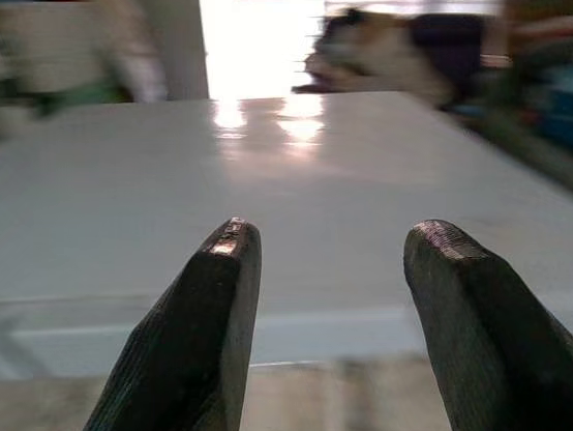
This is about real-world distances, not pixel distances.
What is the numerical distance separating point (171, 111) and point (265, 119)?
22.0 centimetres

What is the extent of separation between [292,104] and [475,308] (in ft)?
2.780

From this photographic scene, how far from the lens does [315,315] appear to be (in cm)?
27.1

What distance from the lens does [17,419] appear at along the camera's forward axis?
0.980m

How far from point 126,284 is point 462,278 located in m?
0.283

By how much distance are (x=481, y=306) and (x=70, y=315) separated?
0.285 metres

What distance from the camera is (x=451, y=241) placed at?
0.273 ft

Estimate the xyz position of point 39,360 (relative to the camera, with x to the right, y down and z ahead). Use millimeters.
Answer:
(-156, 91, 271)

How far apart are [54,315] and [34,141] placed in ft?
2.335

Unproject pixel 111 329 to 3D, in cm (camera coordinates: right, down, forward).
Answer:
(-11.1, 7.2, 27.1)

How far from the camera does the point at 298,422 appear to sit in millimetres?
959

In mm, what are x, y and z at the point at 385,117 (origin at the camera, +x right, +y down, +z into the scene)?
(196, -193, 822)

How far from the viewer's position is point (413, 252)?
9.6 cm

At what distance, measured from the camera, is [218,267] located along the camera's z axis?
0.233 ft

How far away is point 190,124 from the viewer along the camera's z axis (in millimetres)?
851

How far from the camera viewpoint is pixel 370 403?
100.6cm

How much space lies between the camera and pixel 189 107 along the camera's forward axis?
905mm
